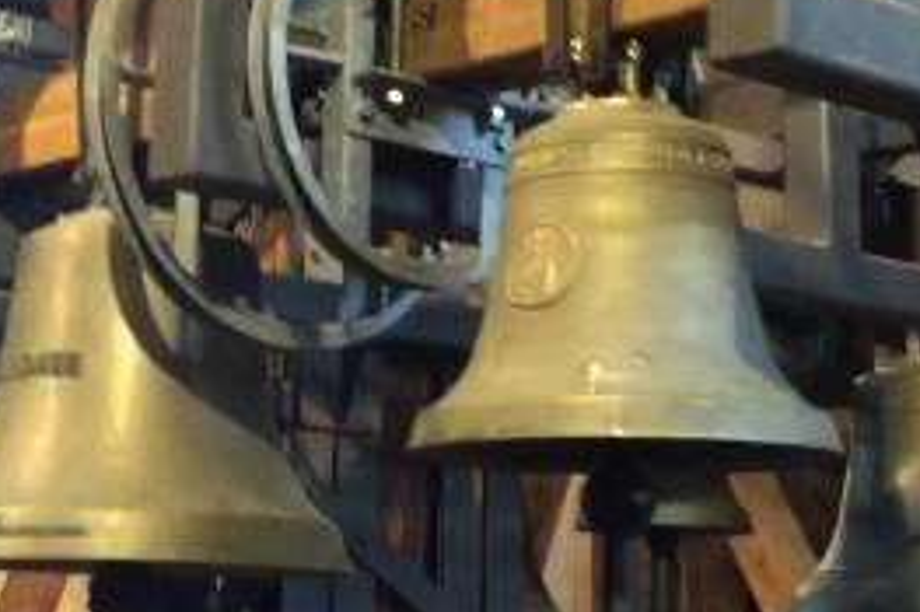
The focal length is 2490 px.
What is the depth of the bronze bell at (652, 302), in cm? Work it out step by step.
Edges: (408, 436), (841, 436)
True size: about 29.7 cm
Size in the image = 841 - 408 = 433 px
Distance from the camera = focal length * true size / size in the image = 2490 * 29.7 / 433 = 170.8 cm
